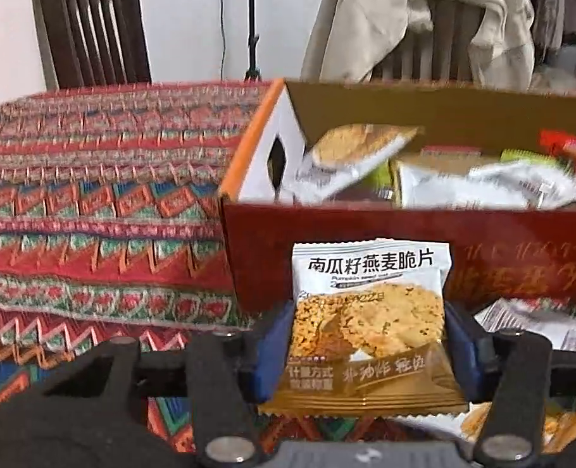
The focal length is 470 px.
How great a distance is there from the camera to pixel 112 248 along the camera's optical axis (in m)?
0.32

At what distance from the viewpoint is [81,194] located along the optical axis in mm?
386

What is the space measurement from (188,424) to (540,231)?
19.3cm

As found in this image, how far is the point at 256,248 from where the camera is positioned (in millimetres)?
236

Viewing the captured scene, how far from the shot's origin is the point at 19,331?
0.812 feet

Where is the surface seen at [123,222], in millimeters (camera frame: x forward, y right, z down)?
(349, -127, -7)

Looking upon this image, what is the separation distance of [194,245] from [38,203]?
0.562ft

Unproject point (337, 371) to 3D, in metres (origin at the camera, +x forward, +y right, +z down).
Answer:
(0.135, 0.014, 0.040)

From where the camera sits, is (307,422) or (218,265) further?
(218,265)

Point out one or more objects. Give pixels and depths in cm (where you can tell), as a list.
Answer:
- open cardboard box (438, 230)
- beige jacket (419, 9): 105.6 cm
- oat crisp packet (368, 325): 14.2 cm
- patterned worktop (58, 179): 41.8 cm

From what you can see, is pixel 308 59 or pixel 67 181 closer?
pixel 67 181

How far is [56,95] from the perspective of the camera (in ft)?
2.22

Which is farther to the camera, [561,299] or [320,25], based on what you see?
[320,25]

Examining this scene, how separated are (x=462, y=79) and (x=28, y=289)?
45.47 inches

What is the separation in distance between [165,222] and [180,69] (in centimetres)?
124.2

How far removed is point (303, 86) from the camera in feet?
1.36

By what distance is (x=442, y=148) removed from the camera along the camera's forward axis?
0.43 m

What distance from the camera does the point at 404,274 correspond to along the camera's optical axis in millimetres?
157
